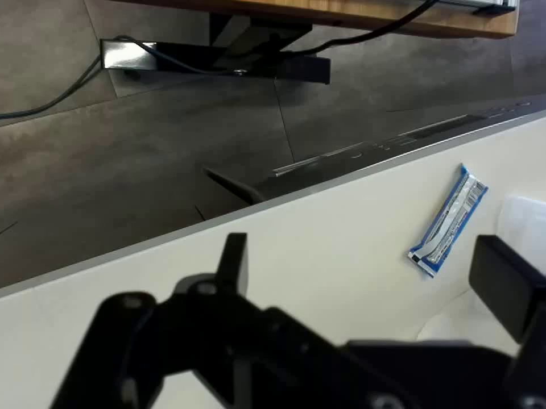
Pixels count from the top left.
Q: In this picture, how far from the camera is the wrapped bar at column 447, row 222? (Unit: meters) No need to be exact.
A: 0.50 meters
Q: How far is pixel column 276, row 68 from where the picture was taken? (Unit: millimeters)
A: 1267 millimeters
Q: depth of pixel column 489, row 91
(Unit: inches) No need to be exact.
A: 62 inches
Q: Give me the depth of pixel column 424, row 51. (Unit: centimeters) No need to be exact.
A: 147 centimeters
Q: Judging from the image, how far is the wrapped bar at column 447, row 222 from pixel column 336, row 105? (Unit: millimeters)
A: 970 millimeters
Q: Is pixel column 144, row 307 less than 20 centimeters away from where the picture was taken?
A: yes
